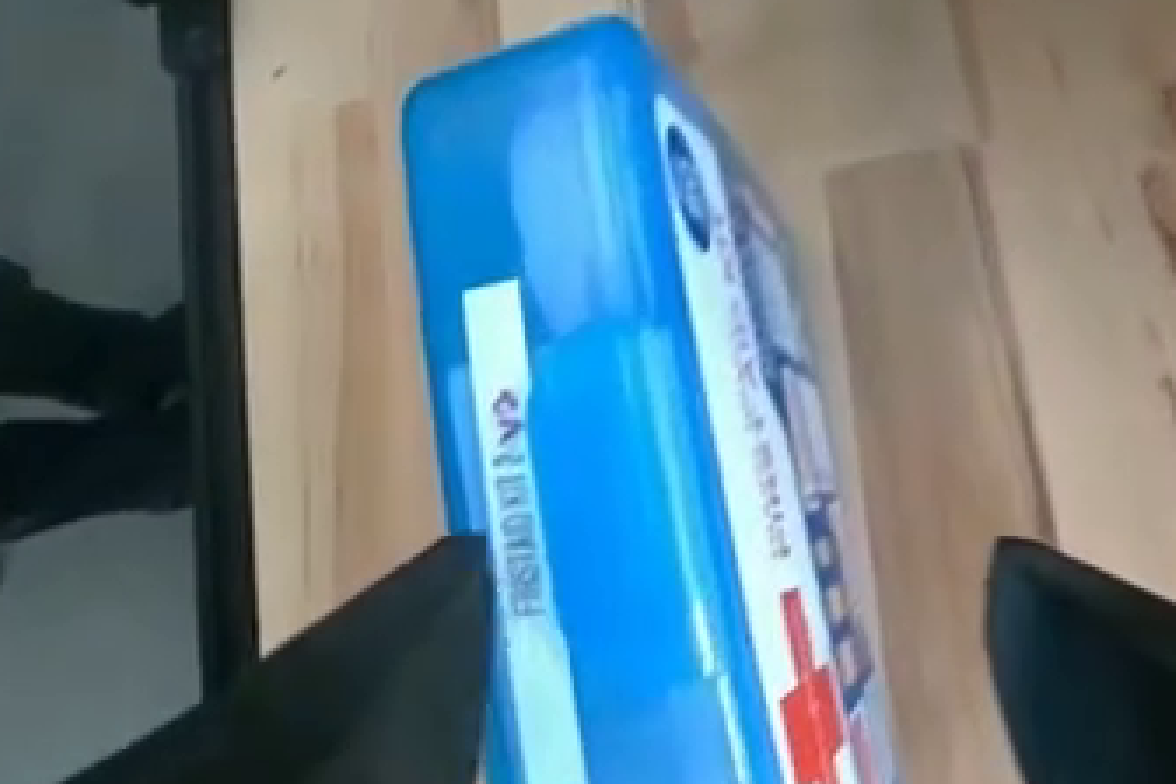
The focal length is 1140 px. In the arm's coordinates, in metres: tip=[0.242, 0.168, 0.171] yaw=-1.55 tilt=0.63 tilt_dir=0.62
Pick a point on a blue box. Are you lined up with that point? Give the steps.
Blue box: at (663, 558)
Spot straight below the gripper: (974, 563)
Error right in the image ≈ -0.027 m
Error up in the image ≈ 0.003 m
Image right, in the arm's axes = (cos(yaw), sin(yaw)) = (cos(-1.55), sin(-1.55)) = (0.021, -1.000)
Image up, in the arm's axes = (-sin(yaw), cos(yaw)) = (1.000, 0.021)
Move = error right · image right + error up · image up = -0.027 · (0.021, -1.000) + 0.003 · (1.000, 0.021) = (0.002, 0.027) m
Target = tip + move = (0.242, 0.168) + (0.002, 0.027) = (0.244, 0.195) m
Length of the move = √(0.002² + 0.027²) = 0.027 m
Lined up (within 0.02 m)? 0.027 ≥ 0.02, so no
